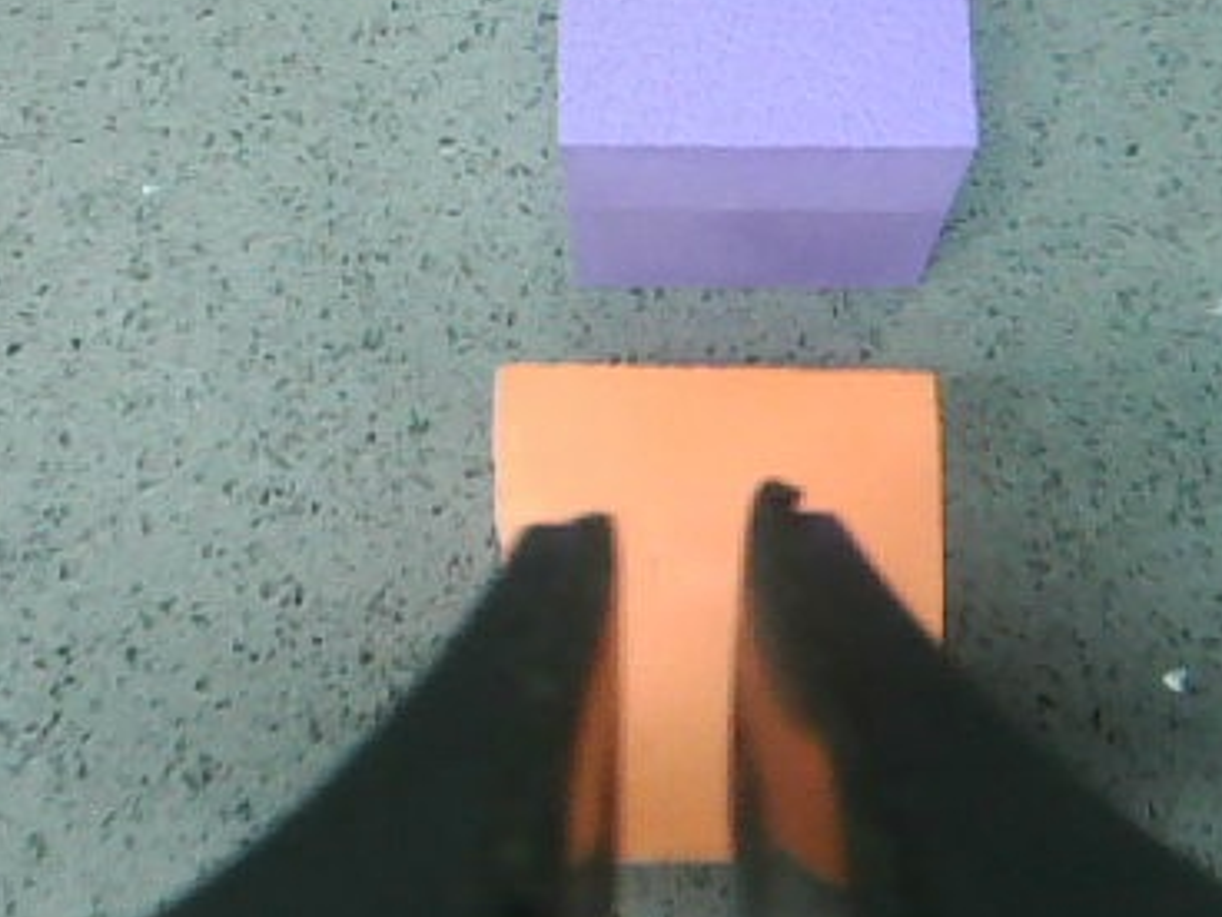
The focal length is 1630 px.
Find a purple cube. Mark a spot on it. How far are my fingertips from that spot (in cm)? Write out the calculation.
Where the fingertips would meet: pixel (670, 718), depth ≈ 11.6 cm
Purple cube: pixel (765, 127), depth ≈ 23.1 cm
Ahead = object depth − fingertip depth = 23.1 − 11.6 = 11.5 cm
Right of the fingertips ≈ 1.3 cm
Down from the fingertips ≈ -5.1 cm
Straight-line distance = √(ahead² + right² + down²) = √(11.5² + 1.3² + (-5.1)²) = 12.6 cm
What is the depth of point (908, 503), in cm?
21.6
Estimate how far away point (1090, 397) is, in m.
0.28
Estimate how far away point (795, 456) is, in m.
0.22
